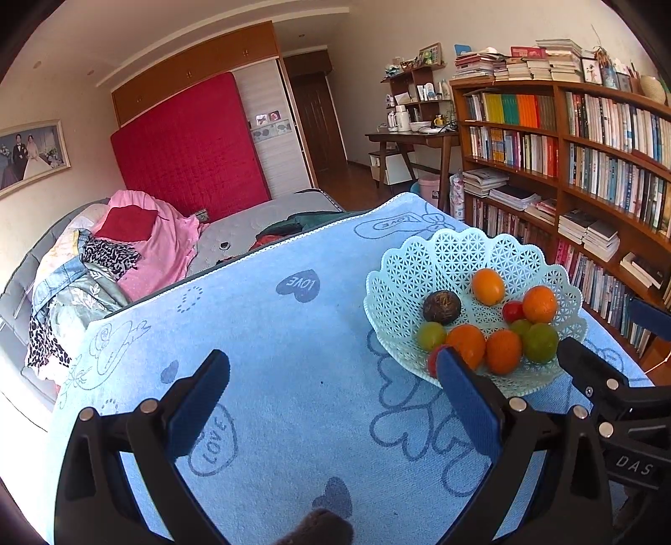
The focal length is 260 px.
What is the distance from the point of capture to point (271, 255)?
46.0 centimetres

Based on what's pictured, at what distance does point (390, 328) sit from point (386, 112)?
3315 mm

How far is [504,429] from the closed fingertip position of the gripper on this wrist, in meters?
0.093

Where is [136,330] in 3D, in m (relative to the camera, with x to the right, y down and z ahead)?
(-0.340, 0.092, 0.347)

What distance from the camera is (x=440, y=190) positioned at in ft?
5.255

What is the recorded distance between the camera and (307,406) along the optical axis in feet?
0.688

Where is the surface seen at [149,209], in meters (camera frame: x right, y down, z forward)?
(-1.389, -0.515, 1.544)

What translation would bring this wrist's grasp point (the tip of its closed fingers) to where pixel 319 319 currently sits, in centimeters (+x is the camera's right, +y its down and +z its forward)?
(-1.5, 1.4, 16.4)

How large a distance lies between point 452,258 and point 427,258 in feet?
0.108

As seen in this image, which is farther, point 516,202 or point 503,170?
point 503,170

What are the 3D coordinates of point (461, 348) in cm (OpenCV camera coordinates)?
(10.3, 5.7, 18.3)

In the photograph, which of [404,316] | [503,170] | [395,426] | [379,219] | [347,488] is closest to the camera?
[347,488]

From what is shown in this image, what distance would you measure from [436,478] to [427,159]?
2.703m

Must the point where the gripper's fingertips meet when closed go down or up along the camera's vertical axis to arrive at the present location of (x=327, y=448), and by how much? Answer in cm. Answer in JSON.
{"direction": "down", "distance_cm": 10.2}

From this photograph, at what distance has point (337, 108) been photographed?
435.1cm

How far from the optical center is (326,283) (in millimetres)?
345

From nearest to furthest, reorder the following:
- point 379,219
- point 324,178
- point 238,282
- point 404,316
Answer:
point 404,316
point 238,282
point 379,219
point 324,178

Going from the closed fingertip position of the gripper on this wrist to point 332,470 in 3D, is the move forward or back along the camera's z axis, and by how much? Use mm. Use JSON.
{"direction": "forward", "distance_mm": 27}

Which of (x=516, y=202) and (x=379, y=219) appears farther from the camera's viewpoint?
(x=516, y=202)

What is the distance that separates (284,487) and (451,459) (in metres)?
0.130

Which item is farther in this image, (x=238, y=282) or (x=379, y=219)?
(x=379, y=219)

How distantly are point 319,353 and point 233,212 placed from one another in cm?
293.9

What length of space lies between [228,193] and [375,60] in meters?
2.450

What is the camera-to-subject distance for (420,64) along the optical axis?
1.486 metres

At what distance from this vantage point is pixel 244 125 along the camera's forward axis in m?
2.413

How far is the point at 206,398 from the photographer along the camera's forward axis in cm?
8.2

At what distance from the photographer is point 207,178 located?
2579 millimetres
